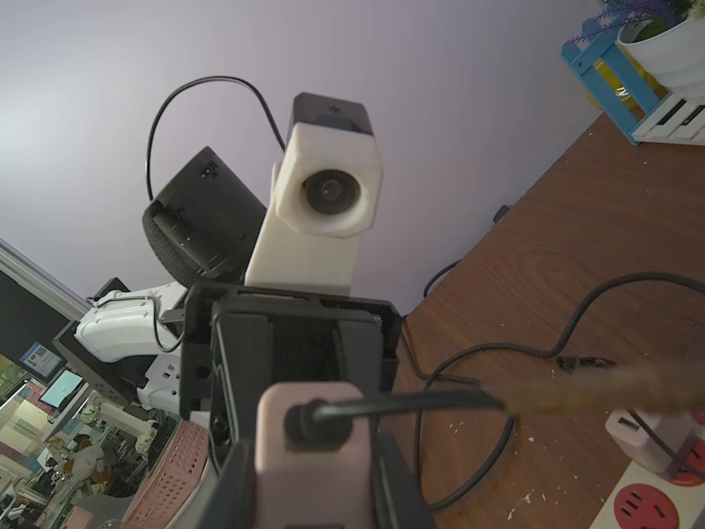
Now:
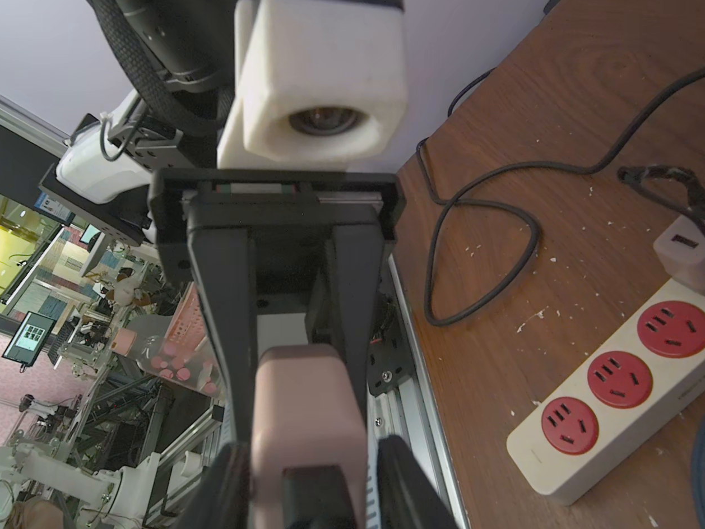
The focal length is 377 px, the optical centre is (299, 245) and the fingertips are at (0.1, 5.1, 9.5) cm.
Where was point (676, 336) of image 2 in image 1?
[649, 522]
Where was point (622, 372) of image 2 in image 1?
out of view
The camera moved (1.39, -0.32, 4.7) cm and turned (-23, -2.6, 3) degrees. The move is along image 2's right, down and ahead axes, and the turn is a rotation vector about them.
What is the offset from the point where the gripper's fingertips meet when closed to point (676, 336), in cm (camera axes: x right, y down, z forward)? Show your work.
Match in image 1: (649, 522)
Lens distortion: small, but non-square pixels can throw off triangulation
Estimated depth ≈ 23.2 cm
Right of the camera ≈ 23.2 cm
Down from the camera ≈ 5.3 cm
From the fingertips = (right, down, depth) - fingertips = (23.2, 5.3, 23.2) - (0.1, 5.1, 9.5) = (23.1, 0.2, 13.7) cm
Is that point where the fingertips would close? no
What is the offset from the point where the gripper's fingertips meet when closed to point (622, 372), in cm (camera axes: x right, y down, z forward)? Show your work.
Match in image 1: out of view, so can't triangulate
Estimated depth ≈ 24.8 cm
Right of the camera ≈ 21.2 cm
Down from the camera ≈ 7.8 cm
From the fingertips = (right, down, depth) - fingertips = (21.2, 7.8, 24.8) - (0.1, 5.1, 9.5) = (21.1, 2.7, 15.3) cm
Is that point where the fingertips would close? no
